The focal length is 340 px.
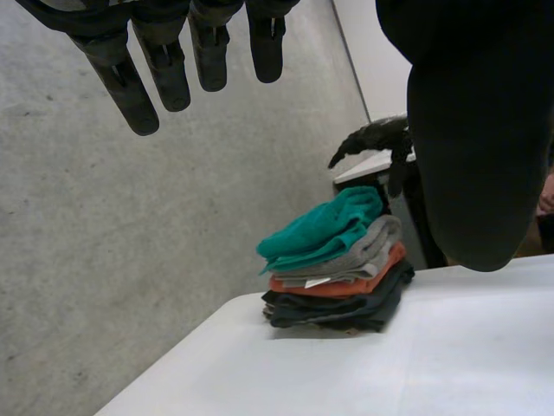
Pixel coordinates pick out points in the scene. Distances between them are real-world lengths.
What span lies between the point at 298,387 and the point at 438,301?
0.902 ft

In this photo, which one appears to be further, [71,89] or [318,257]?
[71,89]

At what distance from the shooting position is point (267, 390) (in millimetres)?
501

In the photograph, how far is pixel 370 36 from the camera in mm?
2460

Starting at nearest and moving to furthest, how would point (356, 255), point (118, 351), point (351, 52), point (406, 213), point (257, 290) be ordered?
1. point (356, 255)
2. point (118, 351)
3. point (257, 290)
4. point (406, 213)
5. point (351, 52)

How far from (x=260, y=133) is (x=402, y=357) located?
1.016 metres

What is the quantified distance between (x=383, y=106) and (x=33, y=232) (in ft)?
8.043

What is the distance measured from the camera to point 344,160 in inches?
79.81

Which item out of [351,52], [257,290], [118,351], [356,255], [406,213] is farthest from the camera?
[351,52]

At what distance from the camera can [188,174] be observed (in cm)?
95.1

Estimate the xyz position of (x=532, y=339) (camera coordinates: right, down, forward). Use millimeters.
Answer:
(313, 158, 413)

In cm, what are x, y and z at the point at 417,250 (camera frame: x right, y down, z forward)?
(69.0, 19.3, 167.2)

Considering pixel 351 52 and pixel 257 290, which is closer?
pixel 257 290

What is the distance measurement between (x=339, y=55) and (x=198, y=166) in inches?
73.98

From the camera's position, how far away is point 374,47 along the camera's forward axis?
2466mm

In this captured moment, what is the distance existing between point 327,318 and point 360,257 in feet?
0.380

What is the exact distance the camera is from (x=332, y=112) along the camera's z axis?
2043 mm

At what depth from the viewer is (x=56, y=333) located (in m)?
0.598

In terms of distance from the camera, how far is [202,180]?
0.991 m

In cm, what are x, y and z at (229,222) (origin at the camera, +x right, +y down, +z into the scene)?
(-14.9, 3.5, 105.3)

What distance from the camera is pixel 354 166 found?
214.6 centimetres

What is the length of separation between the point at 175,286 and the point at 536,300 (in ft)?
2.345

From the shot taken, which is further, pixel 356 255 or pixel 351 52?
pixel 351 52
